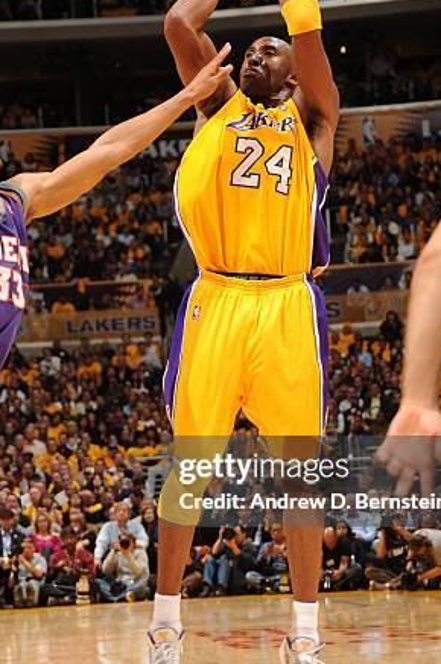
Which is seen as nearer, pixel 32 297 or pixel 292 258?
pixel 292 258

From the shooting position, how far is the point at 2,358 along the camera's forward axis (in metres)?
4.81

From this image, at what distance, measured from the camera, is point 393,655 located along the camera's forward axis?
8.41 m

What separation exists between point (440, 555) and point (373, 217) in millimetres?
12190

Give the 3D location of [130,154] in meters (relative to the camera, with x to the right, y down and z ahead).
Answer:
(-0.40, -0.79, 5.45)

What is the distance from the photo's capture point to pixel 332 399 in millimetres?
19629

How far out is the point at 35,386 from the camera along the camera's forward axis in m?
21.2

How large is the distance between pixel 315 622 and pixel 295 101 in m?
2.39

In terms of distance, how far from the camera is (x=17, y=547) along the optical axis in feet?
46.6

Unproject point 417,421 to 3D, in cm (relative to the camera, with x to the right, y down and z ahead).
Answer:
(43, 19, 267)

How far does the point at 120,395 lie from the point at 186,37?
15584 millimetres

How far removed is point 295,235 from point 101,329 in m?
18.0

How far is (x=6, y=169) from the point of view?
26987 millimetres

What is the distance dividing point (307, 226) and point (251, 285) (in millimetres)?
386

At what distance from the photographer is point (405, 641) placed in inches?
361

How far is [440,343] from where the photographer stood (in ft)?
8.93

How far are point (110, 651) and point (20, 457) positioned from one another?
910cm

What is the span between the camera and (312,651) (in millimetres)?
5265

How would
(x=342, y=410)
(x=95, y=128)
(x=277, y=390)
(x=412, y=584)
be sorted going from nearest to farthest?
(x=277, y=390) < (x=412, y=584) < (x=342, y=410) < (x=95, y=128)

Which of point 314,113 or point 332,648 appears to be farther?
point 332,648

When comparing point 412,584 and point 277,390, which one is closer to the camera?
point 277,390

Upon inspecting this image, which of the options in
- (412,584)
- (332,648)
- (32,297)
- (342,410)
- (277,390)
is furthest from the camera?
(32,297)

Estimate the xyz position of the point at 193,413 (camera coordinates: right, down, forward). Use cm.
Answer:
(-11, 35, 530)
